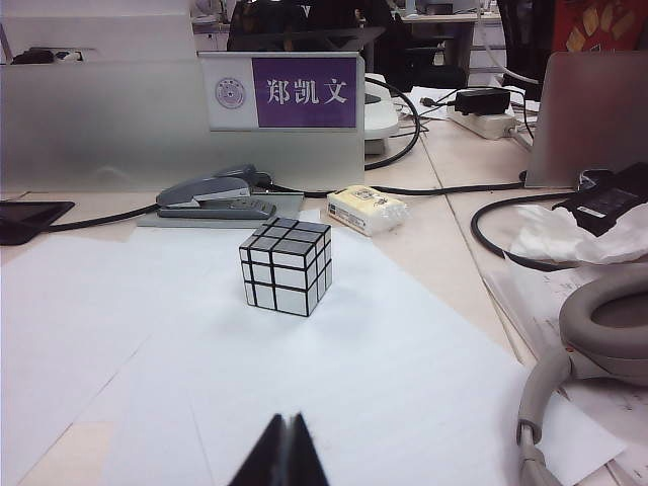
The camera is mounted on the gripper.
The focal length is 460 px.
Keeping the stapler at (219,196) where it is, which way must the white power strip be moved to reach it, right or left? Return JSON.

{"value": "left"}

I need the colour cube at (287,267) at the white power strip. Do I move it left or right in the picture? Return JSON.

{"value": "right"}

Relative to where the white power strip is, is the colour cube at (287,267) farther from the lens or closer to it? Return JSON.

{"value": "closer"}

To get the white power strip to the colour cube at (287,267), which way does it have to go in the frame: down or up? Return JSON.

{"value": "down"}

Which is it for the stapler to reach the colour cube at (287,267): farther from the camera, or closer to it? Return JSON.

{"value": "closer"}

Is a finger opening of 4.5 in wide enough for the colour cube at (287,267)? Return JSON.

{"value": true}

